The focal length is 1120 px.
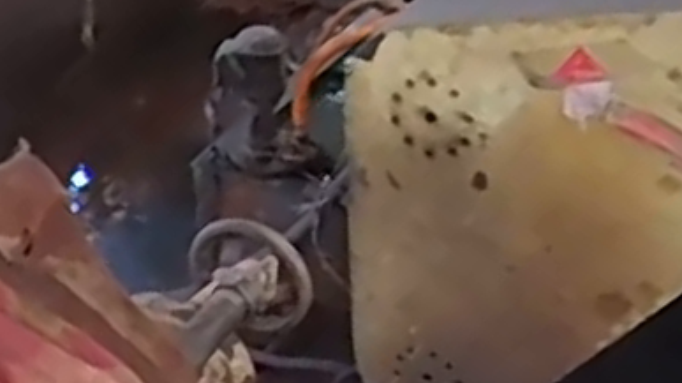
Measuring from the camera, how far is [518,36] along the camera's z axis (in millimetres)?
1339

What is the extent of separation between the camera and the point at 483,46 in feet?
4.48

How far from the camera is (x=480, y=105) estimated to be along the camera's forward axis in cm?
141.7

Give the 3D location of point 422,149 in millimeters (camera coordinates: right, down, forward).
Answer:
(105, -54, 1485)

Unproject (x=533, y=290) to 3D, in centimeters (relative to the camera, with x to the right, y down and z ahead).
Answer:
(25.5, 13.3, 151.5)

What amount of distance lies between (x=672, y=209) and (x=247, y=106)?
1.07 metres

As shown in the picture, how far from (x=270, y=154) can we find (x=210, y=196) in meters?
0.16

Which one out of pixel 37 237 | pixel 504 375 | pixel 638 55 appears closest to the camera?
pixel 37 237

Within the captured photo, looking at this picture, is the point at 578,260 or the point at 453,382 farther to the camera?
the point at 453,382

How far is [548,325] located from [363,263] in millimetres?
283

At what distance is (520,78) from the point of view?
4.494 ft

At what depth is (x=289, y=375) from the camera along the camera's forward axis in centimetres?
204.9

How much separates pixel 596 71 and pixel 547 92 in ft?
0.21

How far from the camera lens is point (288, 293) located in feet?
3.28

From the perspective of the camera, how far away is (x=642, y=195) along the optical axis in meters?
1.38

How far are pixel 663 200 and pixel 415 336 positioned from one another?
0.45 metres

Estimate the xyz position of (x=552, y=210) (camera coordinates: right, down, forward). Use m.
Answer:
(0.265, 0.026, 1.437)

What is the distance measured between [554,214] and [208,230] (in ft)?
1.92

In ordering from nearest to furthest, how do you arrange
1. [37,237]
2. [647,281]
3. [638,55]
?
[37,237] → [638,55] → [647,281]

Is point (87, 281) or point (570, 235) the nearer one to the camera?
point (87, 281)

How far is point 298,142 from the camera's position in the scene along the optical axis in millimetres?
2296

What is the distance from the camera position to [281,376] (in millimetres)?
2051

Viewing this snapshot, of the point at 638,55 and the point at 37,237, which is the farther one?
the point at 638,55
